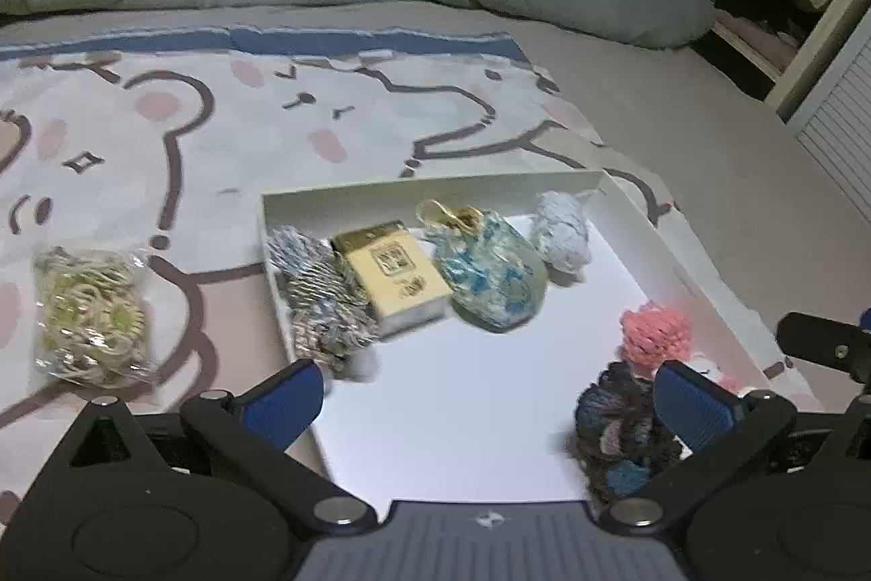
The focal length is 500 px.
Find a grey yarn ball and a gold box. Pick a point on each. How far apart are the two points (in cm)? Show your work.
Grey yarn ball: pixel (561, 231), depth ≈ 39.2 cm
Gold box: pixel (392, 277), depth ≈ 32.1 cm
Offset in the image plane ≈ 12.3 cm
Depth offset = 39.2 - 32.1 = 7.1 cm
Straight-line distance = √(offset in the image plane² + depth offset²) = √(12.3² + 7.1²) = 14.2 cm
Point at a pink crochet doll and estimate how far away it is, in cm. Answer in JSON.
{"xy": [654, 334], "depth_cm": 35.0}
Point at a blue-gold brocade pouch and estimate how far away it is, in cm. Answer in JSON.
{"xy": [494, 277], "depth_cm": 34.3}
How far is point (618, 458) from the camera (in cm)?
27.3
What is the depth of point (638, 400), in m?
0.29
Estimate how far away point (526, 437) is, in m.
0.30
